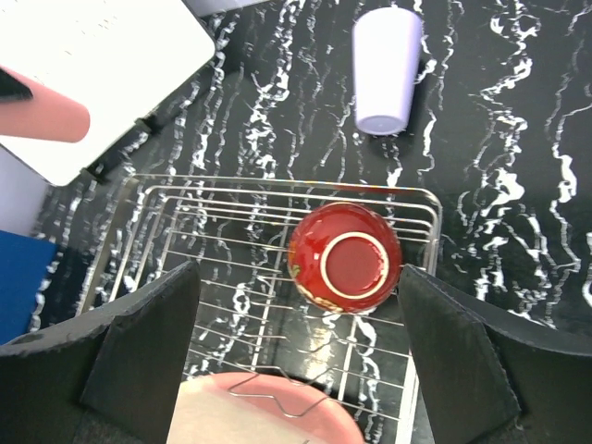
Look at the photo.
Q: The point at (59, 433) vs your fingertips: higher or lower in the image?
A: The point at (59, 433) is lower in the image.
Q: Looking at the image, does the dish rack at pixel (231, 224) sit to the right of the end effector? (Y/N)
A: N
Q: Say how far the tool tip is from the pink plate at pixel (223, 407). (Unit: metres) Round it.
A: Something like 0.27 metres.
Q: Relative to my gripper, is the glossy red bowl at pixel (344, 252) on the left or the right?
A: My answer: right.
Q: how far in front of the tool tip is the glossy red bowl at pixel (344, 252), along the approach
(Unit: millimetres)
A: 106 millimetres in the pointing direction.
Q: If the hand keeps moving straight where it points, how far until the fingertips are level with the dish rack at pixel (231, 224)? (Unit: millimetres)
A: That'd be 261 millimetres.
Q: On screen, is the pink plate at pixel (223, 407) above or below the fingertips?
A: The pink plate at pixel (223, 407) appears below the fingertips in the image.
